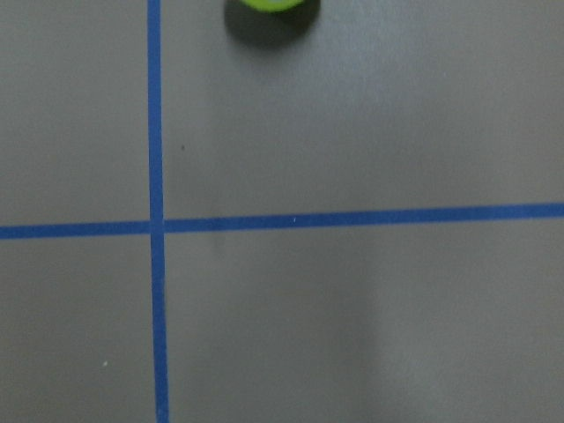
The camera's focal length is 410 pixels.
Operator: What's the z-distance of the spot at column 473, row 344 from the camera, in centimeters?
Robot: 26.9 cm
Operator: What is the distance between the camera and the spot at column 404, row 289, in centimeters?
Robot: 27.5 cm
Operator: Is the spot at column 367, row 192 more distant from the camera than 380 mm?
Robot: no
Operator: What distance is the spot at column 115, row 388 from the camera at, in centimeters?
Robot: 29.8 cm
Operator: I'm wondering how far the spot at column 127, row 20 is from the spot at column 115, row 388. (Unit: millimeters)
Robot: 270 mm
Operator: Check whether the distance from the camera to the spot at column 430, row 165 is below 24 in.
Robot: yes
